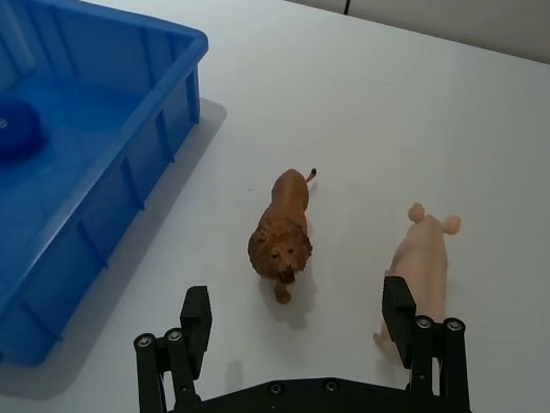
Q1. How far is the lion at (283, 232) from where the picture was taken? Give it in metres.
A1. 0.213 m

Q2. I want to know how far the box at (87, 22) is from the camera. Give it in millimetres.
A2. 313 mm

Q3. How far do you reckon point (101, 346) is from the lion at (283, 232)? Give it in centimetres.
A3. 11.8 cm

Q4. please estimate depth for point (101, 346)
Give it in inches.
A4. 9.0 in

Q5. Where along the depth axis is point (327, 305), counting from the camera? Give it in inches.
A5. 9.9 in

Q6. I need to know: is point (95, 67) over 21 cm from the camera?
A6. yes

